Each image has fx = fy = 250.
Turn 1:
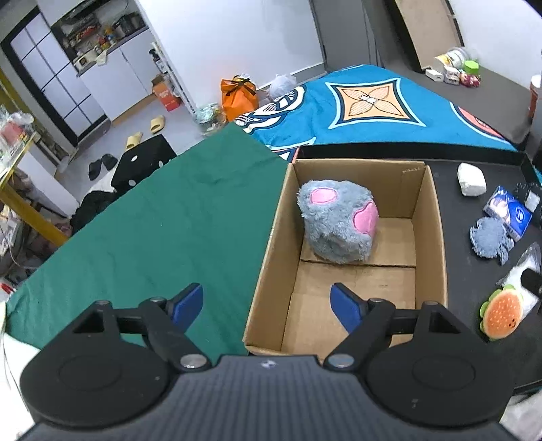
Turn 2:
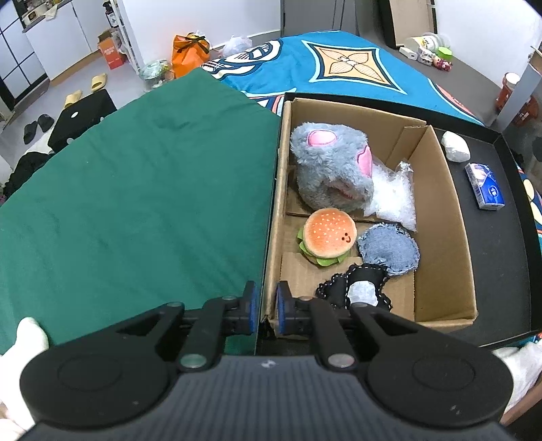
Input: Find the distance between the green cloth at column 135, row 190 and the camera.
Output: 317 mm
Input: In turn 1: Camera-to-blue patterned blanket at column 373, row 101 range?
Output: 454 mm
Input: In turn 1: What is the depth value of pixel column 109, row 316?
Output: 76 mm
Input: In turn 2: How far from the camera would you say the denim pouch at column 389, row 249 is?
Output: 223 mm
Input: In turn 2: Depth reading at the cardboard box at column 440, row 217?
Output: 191 mm
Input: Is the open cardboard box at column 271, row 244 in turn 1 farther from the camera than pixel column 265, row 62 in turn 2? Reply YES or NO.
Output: NO
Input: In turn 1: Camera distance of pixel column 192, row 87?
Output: 1244 mm
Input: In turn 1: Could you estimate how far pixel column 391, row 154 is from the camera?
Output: 351 mm
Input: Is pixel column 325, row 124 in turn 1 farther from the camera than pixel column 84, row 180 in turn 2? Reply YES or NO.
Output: YES
